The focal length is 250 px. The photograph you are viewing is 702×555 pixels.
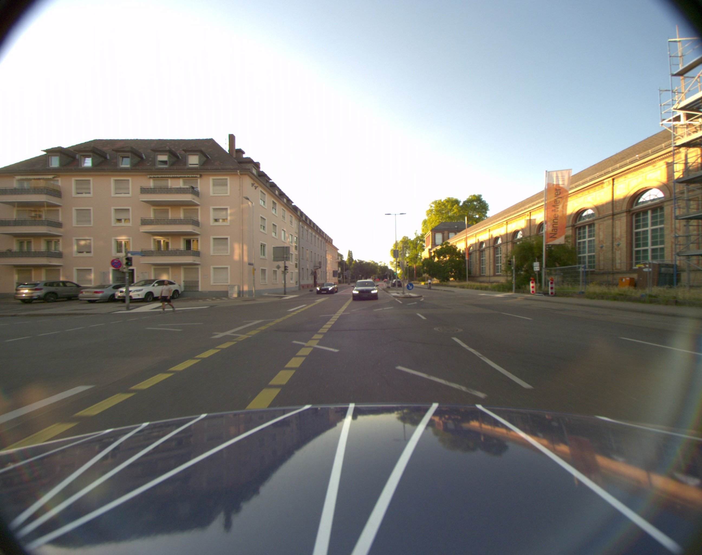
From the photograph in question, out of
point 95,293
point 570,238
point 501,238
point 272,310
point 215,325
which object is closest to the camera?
point 215,325

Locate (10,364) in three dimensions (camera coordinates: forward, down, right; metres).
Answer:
(5.32, 1.82, -7.38)

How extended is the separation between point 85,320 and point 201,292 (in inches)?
413

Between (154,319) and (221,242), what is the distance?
1209 centimetres

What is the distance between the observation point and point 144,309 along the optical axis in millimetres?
15213

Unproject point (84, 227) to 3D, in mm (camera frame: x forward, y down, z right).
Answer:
(22003, -4684, -23885)

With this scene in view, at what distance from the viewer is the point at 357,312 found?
12447mm

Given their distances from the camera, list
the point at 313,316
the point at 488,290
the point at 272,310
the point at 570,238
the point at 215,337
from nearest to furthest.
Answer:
1. the point at 215,337
2. the point at 313,316
3. the point at 272,310
4. the point at 570,238
5. the point at 488,290

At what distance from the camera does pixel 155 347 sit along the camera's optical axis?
6.51 m

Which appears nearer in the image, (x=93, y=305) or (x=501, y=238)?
(x=93, y=305)

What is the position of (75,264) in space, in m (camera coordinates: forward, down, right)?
(22.08, -1.44, -24.75)

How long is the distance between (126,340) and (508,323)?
1261 cm

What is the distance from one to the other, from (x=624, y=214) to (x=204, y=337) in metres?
28.8

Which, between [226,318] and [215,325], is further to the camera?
[226,318]

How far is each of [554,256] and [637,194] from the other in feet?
21.2

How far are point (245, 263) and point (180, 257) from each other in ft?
17.2

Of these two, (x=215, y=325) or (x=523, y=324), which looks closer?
(x=523, y=324)

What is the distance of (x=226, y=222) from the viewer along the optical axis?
22505 mm

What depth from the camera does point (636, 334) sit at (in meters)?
7.39

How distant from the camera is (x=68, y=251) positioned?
2207cm

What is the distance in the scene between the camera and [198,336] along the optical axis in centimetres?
766

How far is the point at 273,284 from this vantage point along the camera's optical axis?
2779 centimetres

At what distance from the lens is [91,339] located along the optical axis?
295 inches
